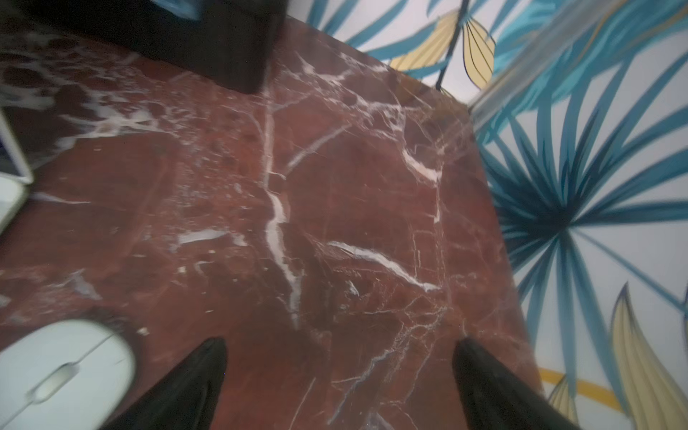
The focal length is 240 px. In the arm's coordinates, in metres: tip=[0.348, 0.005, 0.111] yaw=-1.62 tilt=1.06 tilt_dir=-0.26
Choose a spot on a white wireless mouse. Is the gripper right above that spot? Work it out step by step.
White wireless mouse: pixel (65, 368)
Going straight down, the gripper lands at: (288, 359)
Gap right in the image ≈ -0.121 m
Gap up in the image ≈ -0.008 m
Image right, in the arm's axes = (cos(yaw), sin(yaw)) = (cos(-1.62), sin(-1.62)) = (-0.049, -0.999)
Image up, in the arm's axes = (-sin(yaw), cos(yaw)) = (0.999, -0.049)
Move = gap right × image right + gap up × image up = -0.121 × (-0.049, -0.999) + (-0.008) × (0.999, -0.049) = (-0.002, 0.121) m
Goal = tip + move = (0.348, 0.005) + (-0.002, 0.121) = (0.346, 0.126) m
Length of the move = √((-0.002)² + 0.121²) = 0.121 m
Lined up (within 0.02 m)? 0.121 ≥ 0.02, so no
